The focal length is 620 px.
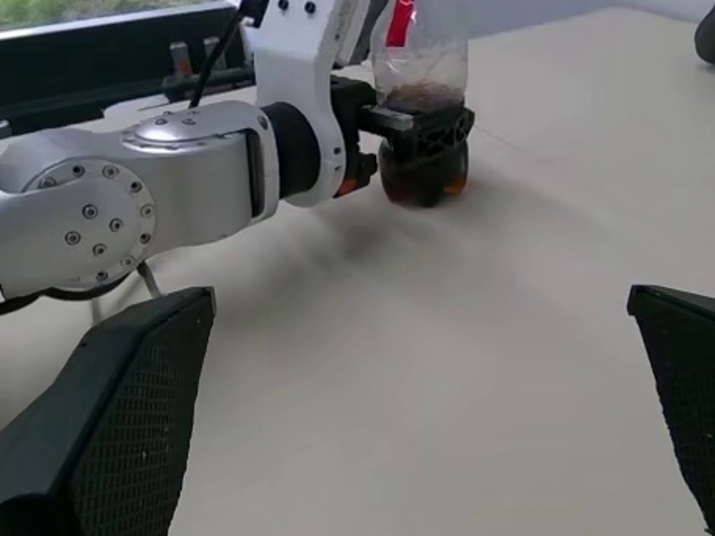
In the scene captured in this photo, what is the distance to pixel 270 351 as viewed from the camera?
29.3 cm

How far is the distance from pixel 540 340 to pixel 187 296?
0.218m

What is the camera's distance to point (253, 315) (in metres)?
0.317

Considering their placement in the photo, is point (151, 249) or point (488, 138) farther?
point (488, 138)

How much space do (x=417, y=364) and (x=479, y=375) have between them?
0.027m

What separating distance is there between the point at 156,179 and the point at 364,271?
4.98 inches

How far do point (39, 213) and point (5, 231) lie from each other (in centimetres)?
1.3

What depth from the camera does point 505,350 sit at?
0.913ft

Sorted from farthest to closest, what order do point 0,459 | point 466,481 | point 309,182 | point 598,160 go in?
point 598,160
point 309,182
point 466,481
point 0,459

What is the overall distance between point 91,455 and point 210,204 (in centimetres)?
22.4

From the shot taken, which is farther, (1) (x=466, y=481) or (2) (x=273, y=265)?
(2) (x=273, y=265)

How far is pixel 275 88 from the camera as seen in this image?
306 millimetres

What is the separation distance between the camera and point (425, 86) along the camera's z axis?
34.6 cm

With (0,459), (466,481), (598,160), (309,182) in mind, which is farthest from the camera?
(598,160)

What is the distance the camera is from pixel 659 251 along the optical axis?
32.9 centimetres

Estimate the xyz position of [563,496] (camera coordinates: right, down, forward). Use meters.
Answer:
(0.071, 0.079, 0.215)

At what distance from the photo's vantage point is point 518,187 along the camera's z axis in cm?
40.1

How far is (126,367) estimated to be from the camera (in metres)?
0.071

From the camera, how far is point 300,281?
339mm

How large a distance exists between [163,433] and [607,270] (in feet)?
0.941

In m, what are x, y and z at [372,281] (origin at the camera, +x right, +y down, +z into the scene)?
(0.008, 0.007, 0.333)

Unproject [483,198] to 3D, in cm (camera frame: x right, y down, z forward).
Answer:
(8.1, -4.5, 39.5)
